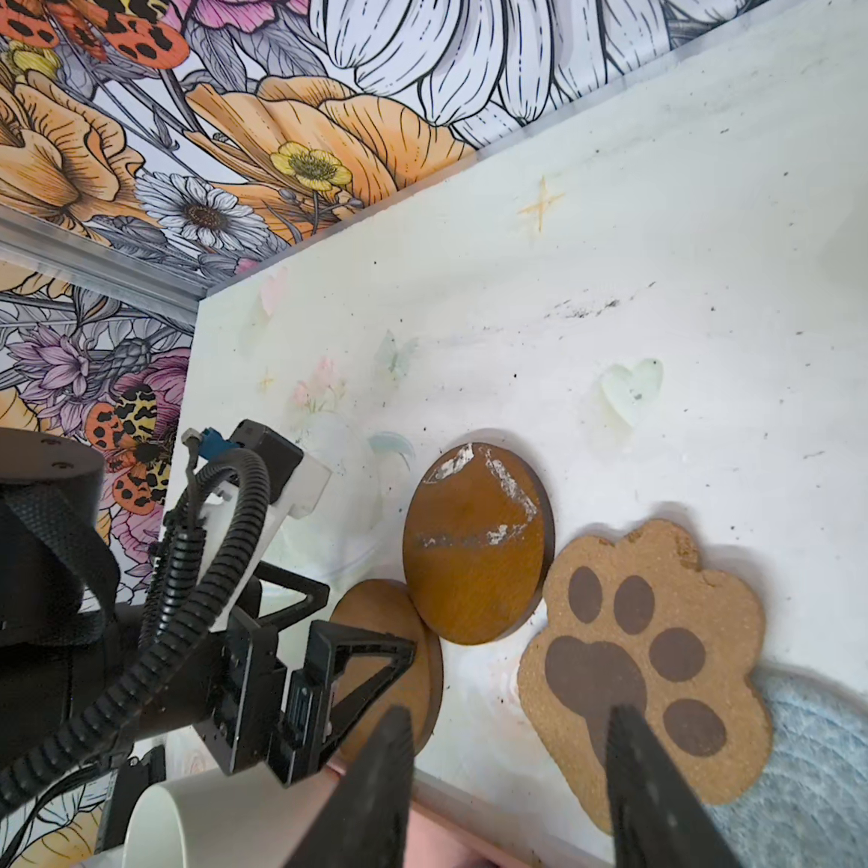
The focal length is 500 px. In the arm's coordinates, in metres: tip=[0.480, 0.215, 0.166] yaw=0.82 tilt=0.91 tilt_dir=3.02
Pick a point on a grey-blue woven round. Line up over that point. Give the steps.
Grey-blue woven round: pixel (838, 779)
Going straight down, the gripper lands at: (723, 642)
Error right in the image ~ 0.034 m
Error up in the image ~ -0.041 m
Image right, in the arm's axes = (cos(yaw), sin(yaw)) = (cos(0.82), sin(0.82)) = (0.682, 0.731)
Image up, in the arm's axes = (-sin(yaw), cos(yaw)) = (-0.731, 0.682)
Move = error right * image right + error up * image up = 0.034 * (0.682, 0.731) + (-0.041) * (-0.731, 0.682) = (0.053, -0.003) m
Goal = tip + move = (0.480, 0.215) + (0.053, -0.003) = (0.533, 0.212) m
Length of the move = sqrt(0.053**2 + (-0.003)**2) = 0.053 m
Lined up before the move (within 0.02 m)? 0.053 >= 0.02, so no
